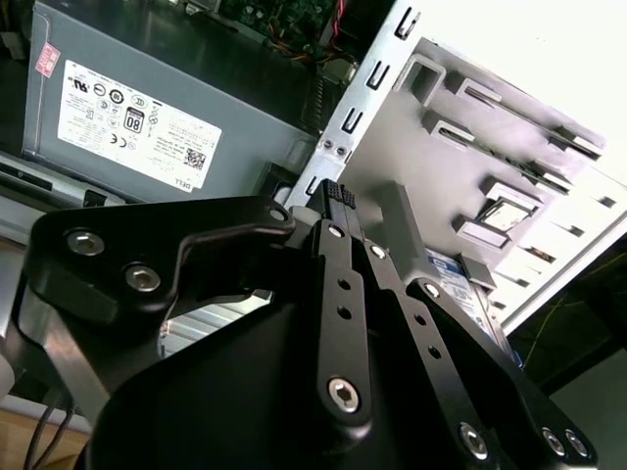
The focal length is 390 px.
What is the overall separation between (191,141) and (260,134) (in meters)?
0.036

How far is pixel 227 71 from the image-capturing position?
21.2 centimetres

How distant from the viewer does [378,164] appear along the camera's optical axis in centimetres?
36.5

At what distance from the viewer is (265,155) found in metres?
0.202

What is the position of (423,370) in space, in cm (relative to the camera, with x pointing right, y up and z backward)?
(2.3, -2.8, -7.9)

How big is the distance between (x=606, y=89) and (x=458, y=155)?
13.0 centimetres

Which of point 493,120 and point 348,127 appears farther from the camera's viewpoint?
point 493,120

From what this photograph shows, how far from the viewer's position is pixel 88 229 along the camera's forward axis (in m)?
0.076

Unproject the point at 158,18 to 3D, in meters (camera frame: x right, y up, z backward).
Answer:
(-0.092, 0.129, -0.229)

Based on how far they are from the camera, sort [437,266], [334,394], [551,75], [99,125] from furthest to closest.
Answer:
[437,266] > [551,75] > [99,125] > [334,394]

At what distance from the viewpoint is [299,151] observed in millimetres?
199

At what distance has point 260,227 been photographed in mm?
105

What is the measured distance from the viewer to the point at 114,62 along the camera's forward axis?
0.180 meters

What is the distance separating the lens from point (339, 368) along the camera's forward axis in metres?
0.069

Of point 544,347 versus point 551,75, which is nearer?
point 551,75

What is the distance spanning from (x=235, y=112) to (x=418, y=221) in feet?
0.844

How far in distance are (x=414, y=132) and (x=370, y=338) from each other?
28.8 cm

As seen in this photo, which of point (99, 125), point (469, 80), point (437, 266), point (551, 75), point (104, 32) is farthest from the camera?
point (437, 266)

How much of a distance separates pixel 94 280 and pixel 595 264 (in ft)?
5.580

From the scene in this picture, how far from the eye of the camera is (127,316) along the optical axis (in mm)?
66

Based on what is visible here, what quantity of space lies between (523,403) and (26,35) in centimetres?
40.7

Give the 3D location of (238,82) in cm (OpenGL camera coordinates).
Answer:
(-4.0, 8.1, -20.7)

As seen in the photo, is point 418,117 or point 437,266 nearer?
point 418,117
